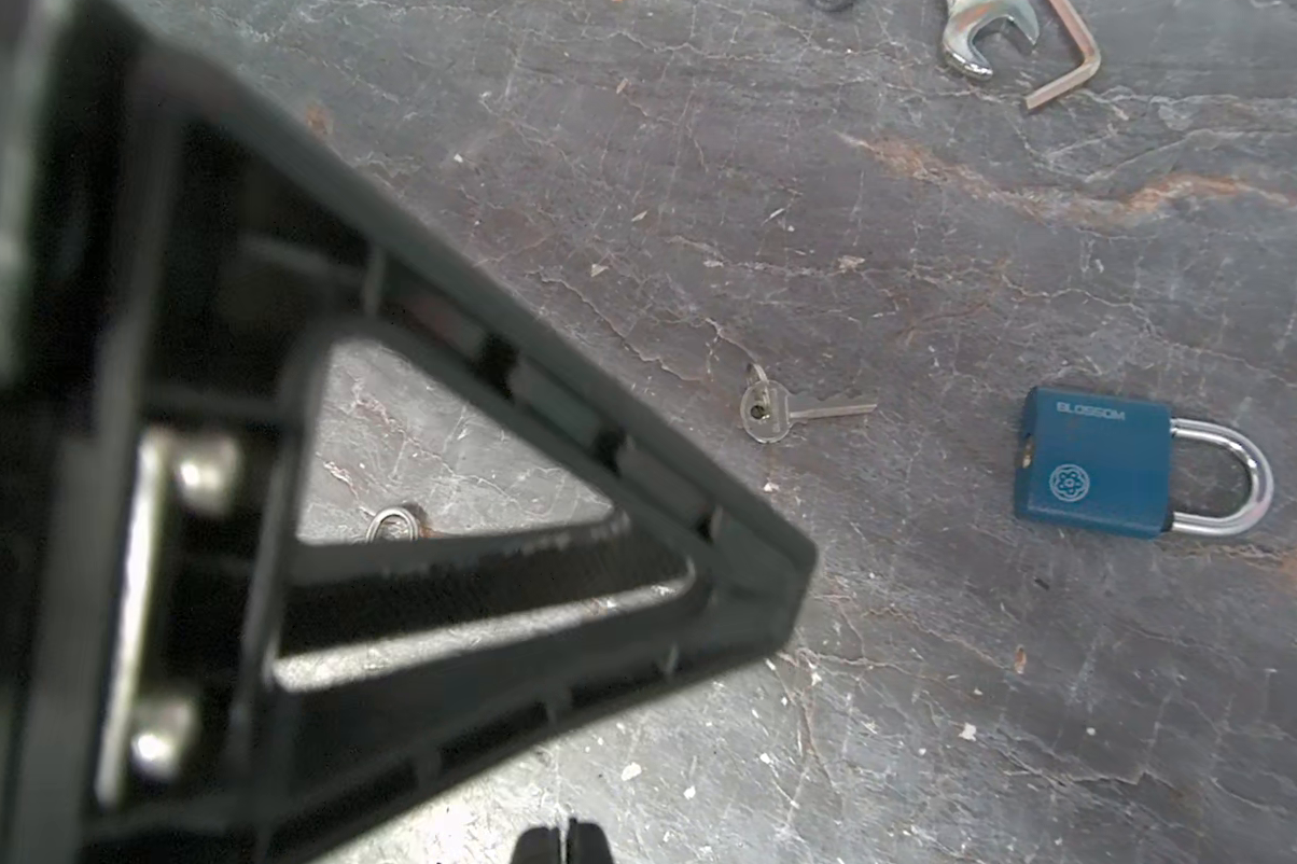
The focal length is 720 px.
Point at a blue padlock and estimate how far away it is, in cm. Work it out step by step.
Location: (1097, 463)
Opposite edges: (1136, 537), (1157, 402)
Size in the image = √((1157 − 1136)² + (537 − 402)²) = 137 px
Real size ≈ 3.8 cm
Depth = focal length × real size / size in the image = 720 × 3.8 / 137 = 20.0 cm
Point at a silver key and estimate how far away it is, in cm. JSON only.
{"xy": [779, 409], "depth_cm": 24.4}
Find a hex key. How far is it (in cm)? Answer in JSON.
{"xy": [1078, 37], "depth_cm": 24.4}
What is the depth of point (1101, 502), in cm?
20.6
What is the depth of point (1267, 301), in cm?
21.9
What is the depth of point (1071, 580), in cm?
21.6
